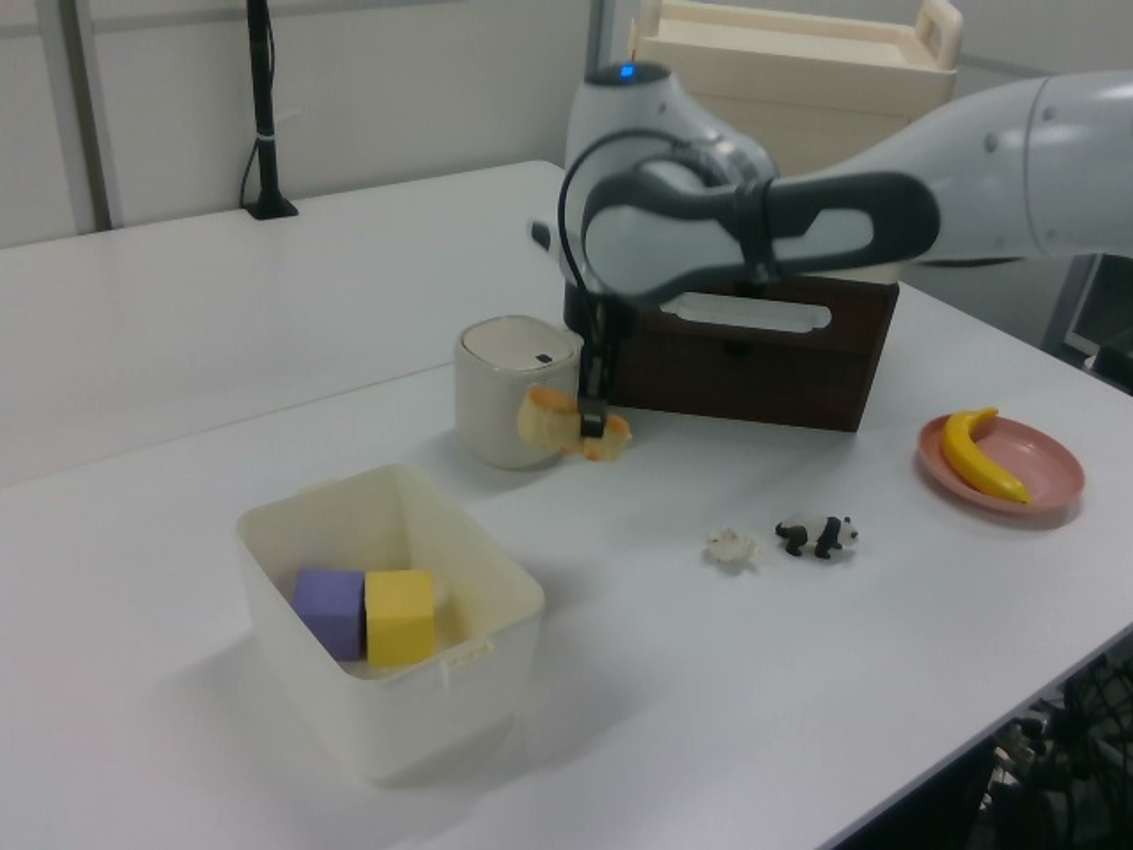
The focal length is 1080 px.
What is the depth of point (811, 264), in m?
0.709
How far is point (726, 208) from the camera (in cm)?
71.8
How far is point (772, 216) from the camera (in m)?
0.703
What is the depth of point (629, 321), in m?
0.950
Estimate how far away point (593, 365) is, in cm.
96.8
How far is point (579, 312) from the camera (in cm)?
94.7
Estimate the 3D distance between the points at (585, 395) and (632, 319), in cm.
8.0
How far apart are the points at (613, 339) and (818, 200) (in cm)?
30.2
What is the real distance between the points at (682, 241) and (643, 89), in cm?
15.0
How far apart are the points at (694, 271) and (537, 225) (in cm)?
25.3
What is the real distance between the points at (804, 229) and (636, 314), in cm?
27.1
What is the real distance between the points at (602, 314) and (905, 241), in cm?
32.0
